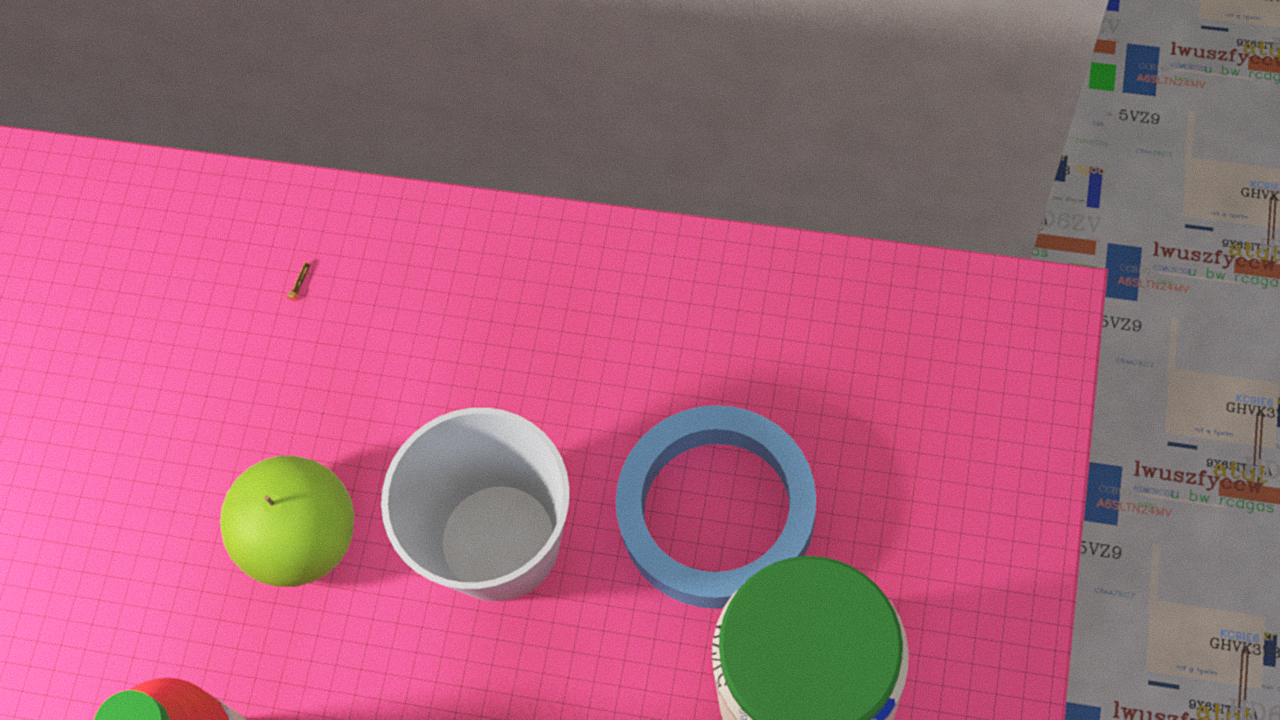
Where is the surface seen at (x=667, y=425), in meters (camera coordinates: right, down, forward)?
(0.014, 0.034, 0.942)

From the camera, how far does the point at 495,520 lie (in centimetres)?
95.1

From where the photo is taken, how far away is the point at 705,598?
911 mm

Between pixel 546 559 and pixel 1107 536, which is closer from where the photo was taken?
pixel 546 559

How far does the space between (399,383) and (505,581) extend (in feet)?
0.562

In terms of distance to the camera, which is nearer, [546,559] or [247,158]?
[546,559]

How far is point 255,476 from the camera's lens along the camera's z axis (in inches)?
35.94

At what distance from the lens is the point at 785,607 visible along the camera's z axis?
80.5 cm

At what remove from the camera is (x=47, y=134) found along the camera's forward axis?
106.2cm

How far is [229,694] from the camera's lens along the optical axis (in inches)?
36.68

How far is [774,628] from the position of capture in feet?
2.632

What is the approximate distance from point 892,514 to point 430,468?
0.239 m

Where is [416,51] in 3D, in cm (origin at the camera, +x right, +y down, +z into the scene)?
(-19.1, -26.4, 155.6)

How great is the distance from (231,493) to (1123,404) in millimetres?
1074

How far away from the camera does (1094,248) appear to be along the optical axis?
71.48 inches

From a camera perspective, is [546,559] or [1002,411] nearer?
[546,559]

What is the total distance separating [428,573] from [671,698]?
0.473 feet
